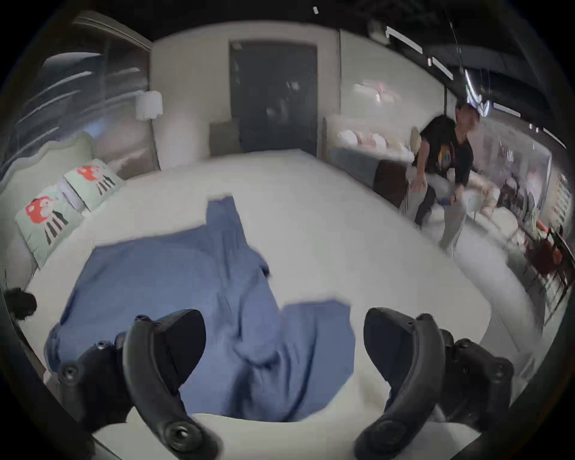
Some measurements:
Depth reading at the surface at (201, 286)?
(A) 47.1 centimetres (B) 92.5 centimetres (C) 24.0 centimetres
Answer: (C)
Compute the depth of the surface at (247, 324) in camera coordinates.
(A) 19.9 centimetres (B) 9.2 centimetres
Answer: (A)
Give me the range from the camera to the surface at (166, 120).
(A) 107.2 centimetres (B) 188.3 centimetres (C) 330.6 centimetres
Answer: (B)
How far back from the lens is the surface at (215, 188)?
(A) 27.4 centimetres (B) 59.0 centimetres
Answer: (B)
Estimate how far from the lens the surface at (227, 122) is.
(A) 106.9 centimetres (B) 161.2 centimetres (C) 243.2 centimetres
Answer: (B)
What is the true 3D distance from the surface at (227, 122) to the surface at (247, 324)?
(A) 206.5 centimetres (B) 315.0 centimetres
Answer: (A)
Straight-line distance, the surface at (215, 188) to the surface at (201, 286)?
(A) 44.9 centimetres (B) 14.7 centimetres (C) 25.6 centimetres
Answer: (A)
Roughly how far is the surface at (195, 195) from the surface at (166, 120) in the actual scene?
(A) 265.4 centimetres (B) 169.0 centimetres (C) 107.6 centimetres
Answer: (A)
